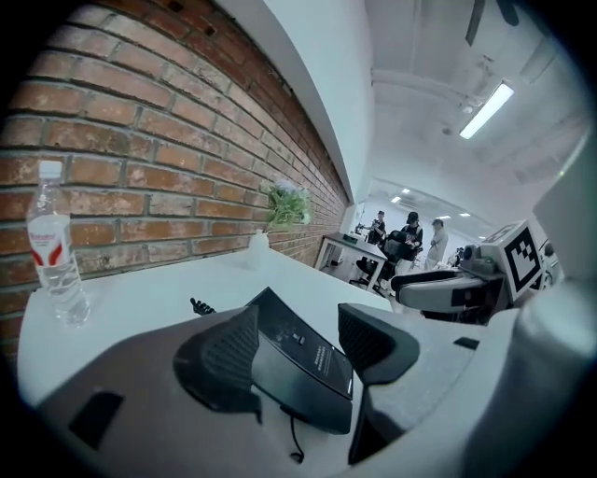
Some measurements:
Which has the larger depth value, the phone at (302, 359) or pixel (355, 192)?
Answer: pixel (355, 192)
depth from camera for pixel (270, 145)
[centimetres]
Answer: 49.4
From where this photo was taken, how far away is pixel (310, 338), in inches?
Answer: 6.9
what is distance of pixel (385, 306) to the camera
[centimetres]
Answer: 43.1
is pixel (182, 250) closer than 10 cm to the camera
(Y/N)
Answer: N
